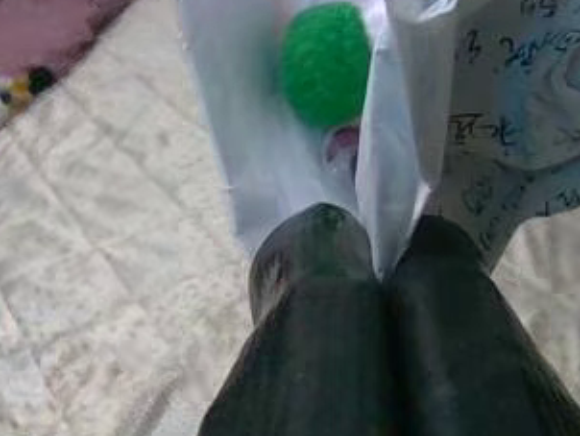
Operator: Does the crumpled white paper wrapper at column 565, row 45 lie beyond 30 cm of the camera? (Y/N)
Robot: N
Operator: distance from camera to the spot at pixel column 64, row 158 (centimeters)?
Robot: 89.2 cm
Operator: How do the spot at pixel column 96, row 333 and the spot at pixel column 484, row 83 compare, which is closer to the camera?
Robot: The spot at pixel column 484, row 83
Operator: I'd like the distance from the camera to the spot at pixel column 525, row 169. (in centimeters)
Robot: 12.2 cm
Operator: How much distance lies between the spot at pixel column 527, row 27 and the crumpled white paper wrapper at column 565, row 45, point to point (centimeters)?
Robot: 0.6 cm
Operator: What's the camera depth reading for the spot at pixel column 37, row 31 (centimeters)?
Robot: 112.9 cm
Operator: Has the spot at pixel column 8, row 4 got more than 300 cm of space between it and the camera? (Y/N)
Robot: N
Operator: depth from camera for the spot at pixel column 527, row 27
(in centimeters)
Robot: 11.1 cm
